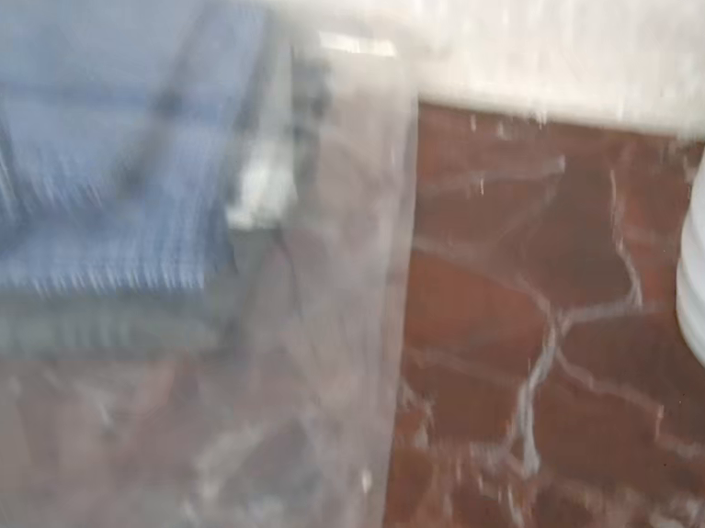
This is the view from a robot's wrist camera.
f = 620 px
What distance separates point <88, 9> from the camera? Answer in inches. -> Roughly 15.7 in
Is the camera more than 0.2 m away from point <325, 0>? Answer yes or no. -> Yes
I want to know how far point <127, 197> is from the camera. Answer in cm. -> Roughly 32.6 cm
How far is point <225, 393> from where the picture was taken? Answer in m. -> Roughly 0.301 m
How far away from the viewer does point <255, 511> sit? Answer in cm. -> Roughly 26.6 cm
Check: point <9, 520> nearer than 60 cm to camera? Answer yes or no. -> Yes
